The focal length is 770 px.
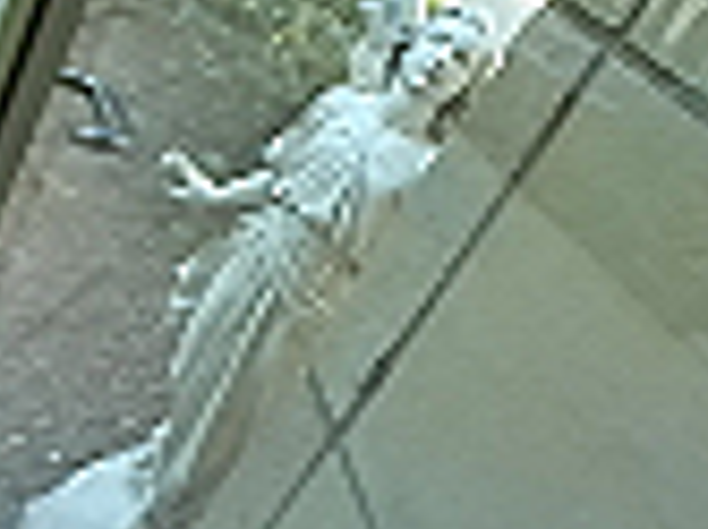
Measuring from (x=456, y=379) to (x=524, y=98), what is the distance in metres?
0.196

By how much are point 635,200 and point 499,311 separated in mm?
121

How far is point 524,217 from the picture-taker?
1.616 ft

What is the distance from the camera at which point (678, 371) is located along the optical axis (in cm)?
38.9

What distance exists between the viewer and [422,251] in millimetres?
586

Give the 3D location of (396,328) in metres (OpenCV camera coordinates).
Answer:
(0.034, 0.049, 0.602)

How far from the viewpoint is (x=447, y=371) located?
53.6 centimetres

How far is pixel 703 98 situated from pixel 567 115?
0.094 meters

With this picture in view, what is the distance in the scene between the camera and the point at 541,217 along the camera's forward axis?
0.479 meters

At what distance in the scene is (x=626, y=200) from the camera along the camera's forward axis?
428 mm

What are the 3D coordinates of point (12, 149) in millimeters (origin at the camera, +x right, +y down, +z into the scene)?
(-327, -113, 777)

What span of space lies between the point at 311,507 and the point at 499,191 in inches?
12.69

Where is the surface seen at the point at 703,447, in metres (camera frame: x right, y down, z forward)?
(0.173, 0.091, 0.374)

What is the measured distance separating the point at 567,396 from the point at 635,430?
49mm

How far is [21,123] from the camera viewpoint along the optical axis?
75.5cm

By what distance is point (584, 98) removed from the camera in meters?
0.462

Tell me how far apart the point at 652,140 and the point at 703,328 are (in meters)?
0.110

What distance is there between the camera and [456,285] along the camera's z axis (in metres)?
0.541
